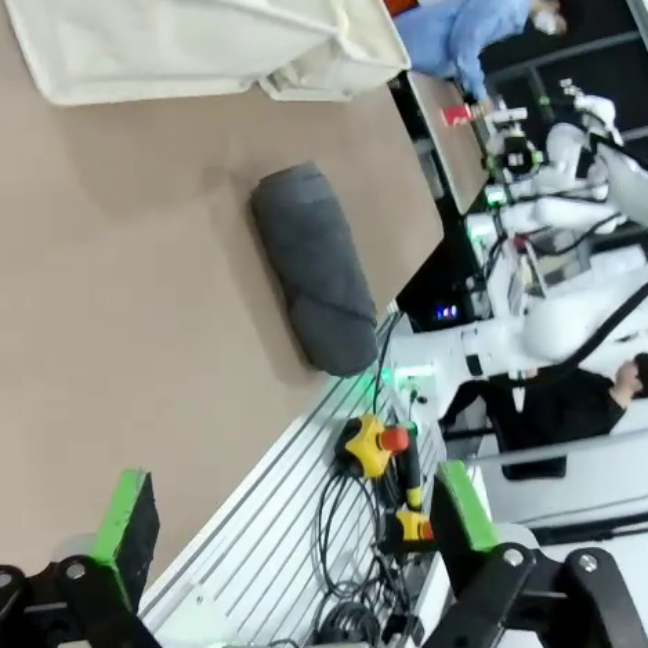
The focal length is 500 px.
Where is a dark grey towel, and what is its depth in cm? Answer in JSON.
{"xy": [304, 231], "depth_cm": 44.2}
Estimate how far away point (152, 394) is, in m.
0.336
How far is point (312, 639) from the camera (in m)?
0.625
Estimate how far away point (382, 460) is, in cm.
77.8
